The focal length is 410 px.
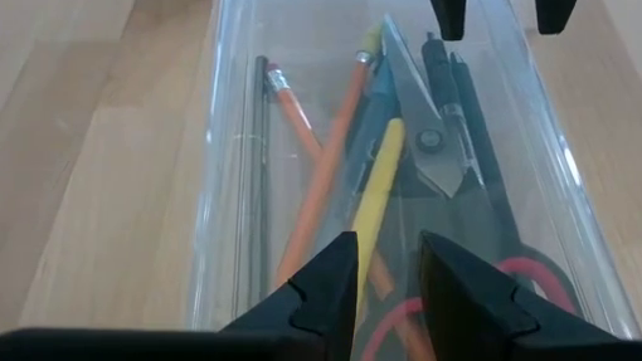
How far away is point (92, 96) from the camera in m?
0.170

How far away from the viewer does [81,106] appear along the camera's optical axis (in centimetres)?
16.8

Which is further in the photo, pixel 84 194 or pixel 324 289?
pixel 84 194

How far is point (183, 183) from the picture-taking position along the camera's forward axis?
0.502 ft

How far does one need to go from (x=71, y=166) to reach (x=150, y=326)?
0.070 m

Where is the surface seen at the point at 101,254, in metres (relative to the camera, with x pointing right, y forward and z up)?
(-0.073, 0.138, -0.025)

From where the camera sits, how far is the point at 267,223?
0.494 ft

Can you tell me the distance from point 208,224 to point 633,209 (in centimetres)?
15.2

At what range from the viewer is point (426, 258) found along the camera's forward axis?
0.097 meters

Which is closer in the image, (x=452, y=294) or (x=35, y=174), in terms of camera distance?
(x=452, y=294)

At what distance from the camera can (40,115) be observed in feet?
0.547

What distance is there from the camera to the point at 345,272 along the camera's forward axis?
80 mm

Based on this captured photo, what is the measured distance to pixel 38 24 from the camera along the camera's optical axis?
0.626 ft

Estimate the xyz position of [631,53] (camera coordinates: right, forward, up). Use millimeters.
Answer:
(137, 172, 56)

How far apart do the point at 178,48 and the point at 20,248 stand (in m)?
0.098

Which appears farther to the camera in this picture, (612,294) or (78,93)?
(78,93)

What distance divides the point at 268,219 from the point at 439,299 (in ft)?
0.263
